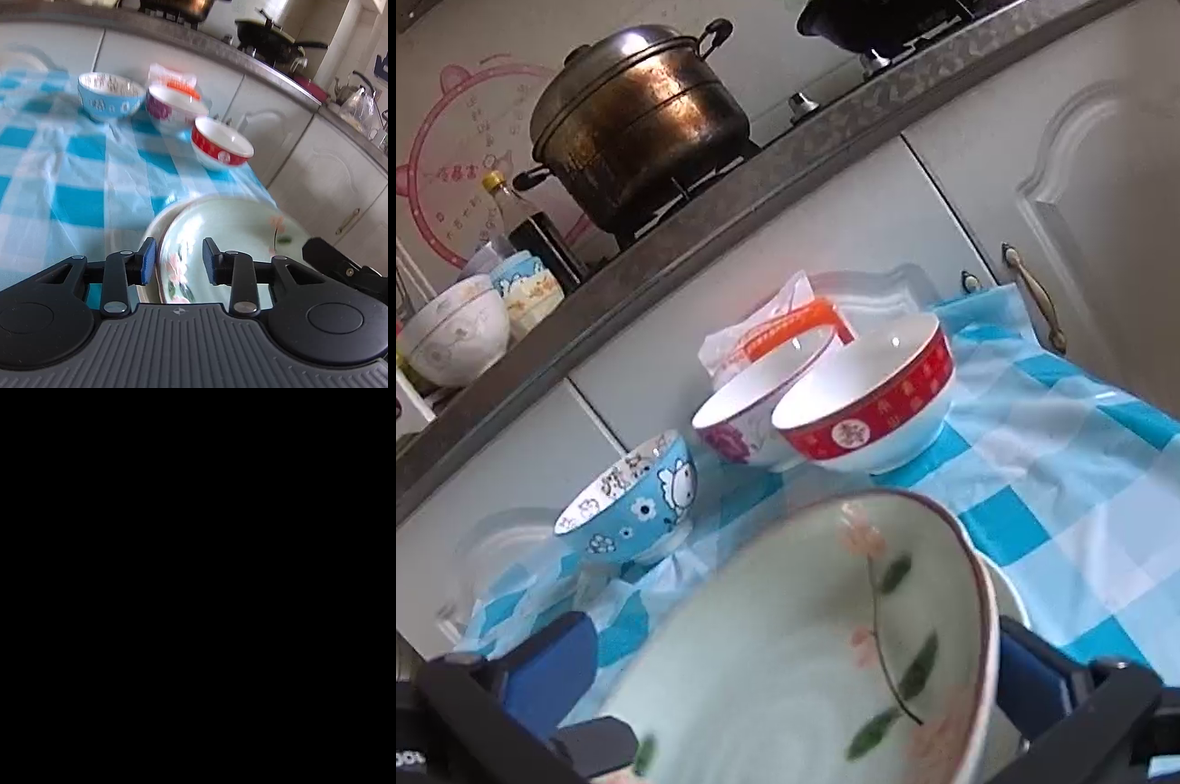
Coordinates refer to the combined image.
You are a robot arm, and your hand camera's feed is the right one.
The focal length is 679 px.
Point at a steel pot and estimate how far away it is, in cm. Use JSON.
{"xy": [640, 118], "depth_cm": 66.4}
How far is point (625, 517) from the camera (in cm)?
41.7
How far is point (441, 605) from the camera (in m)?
0.669
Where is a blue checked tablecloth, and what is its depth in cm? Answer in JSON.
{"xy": [1157, 516], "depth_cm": 19.9}
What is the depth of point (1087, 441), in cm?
25.9
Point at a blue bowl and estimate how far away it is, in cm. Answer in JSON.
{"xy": [633, 504], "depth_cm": 41.6}
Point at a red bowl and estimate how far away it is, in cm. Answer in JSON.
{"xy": [868, 408], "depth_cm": 31.7}
